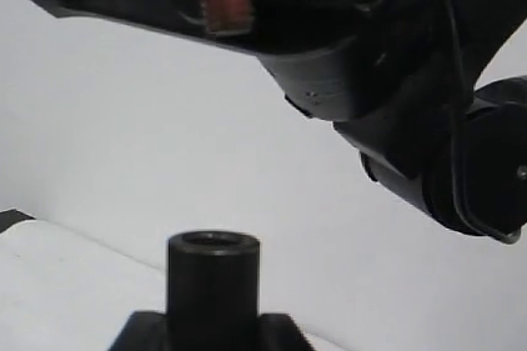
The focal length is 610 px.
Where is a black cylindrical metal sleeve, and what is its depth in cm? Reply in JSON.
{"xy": [212, 284], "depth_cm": 10.5}
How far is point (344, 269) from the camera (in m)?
0.73
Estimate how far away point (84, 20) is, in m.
0.80
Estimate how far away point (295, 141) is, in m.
0.72
